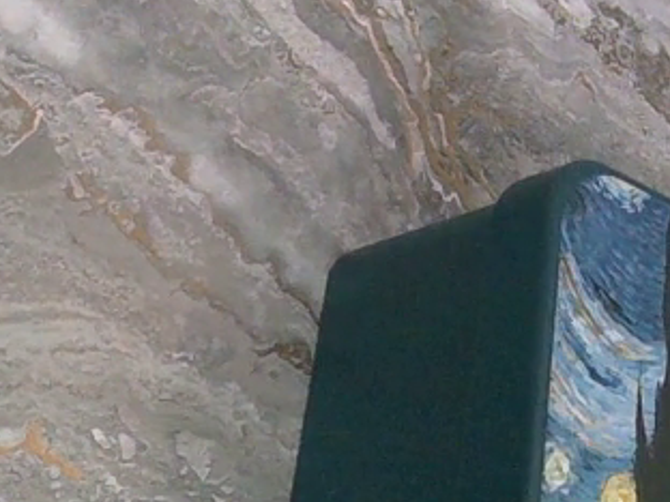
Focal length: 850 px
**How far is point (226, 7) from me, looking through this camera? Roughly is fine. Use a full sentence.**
In this image, the depth of point (226, 7) is roughly 208 millimeters.

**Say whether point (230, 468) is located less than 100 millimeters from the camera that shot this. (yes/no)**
No

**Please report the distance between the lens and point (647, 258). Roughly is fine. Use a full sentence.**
Relative to the camera, point (647, 258) sits at a depth of 158 millimeters.

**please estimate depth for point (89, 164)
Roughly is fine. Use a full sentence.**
Point (89, 164) is at a depth of 180 millimeters.

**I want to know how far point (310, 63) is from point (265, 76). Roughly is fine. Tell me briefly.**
Straight-line distance, point (310, 63) to point (265, 76): 15 millimeters.

